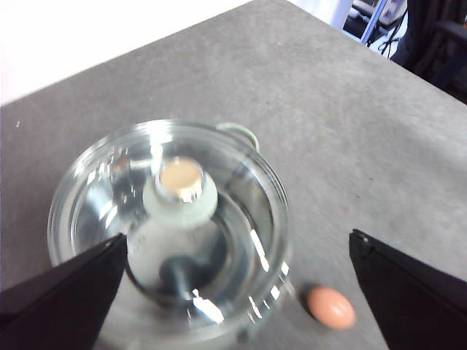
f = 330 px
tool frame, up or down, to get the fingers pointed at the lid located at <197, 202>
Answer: down
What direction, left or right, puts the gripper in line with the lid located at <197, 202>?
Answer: left
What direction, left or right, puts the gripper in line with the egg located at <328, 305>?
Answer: right
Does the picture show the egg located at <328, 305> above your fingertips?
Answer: no
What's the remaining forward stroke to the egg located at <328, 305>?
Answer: 21.4 cm
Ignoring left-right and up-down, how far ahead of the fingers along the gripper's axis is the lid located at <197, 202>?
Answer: 16.8 cm
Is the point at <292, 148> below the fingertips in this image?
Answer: no
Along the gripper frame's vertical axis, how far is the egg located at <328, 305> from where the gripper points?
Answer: 22.4 cm down
